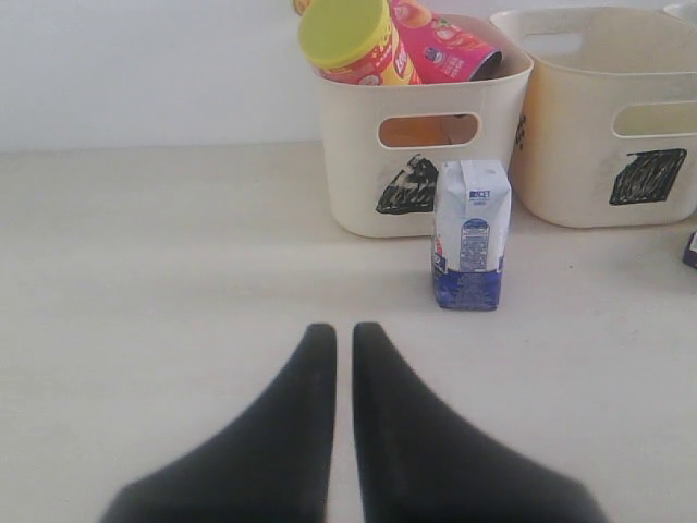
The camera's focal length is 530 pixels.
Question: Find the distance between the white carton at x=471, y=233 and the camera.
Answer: Approximately 36 cm.

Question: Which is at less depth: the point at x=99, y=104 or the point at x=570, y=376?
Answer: The point at x=570, y=376 is nearer the lens.

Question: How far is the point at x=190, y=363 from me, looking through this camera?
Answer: Depth: 37 cm.

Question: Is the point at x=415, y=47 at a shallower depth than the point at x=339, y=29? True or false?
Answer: False

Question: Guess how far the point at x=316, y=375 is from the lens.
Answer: It's roughly 9 cm from the lens.

